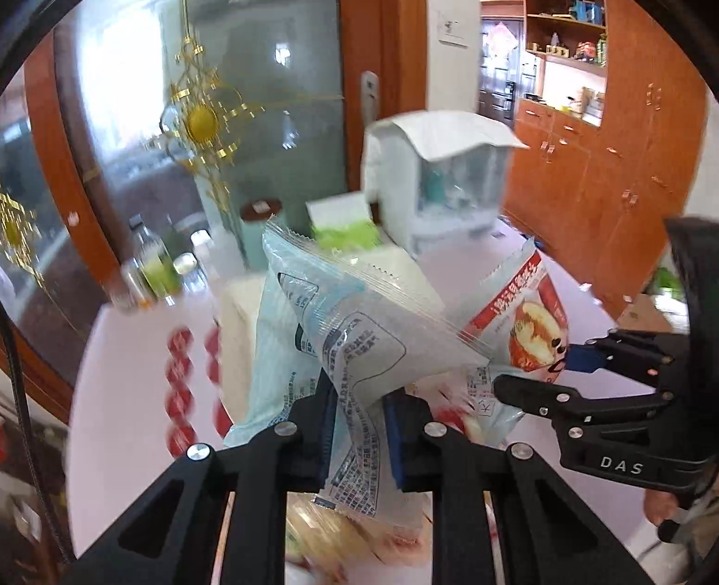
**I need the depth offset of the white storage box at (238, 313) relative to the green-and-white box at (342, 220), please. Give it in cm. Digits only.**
-14

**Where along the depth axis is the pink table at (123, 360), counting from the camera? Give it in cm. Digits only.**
42

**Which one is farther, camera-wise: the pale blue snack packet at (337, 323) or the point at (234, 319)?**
point at (234, 319)

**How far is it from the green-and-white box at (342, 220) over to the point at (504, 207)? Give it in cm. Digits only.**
203

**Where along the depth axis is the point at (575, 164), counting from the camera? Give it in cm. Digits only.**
134

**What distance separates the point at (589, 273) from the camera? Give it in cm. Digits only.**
151

